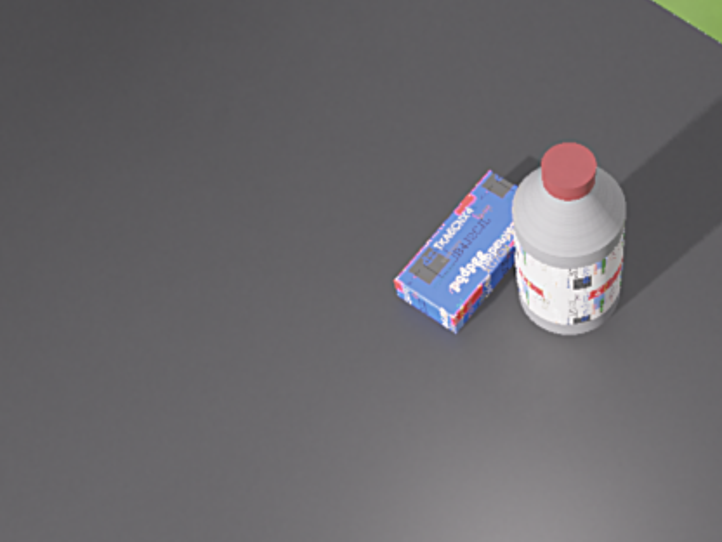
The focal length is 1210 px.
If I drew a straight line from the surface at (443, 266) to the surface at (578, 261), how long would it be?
0.118 m.
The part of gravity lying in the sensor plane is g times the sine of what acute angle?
30 degrees.
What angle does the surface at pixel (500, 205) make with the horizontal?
0 degrees.
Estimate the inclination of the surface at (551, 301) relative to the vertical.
0 degrees.
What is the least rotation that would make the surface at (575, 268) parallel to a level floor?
90 degrees.
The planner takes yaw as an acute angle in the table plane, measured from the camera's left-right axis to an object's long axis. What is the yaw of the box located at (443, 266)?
50 degrees.
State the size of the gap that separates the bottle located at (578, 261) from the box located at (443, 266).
0.008 m.
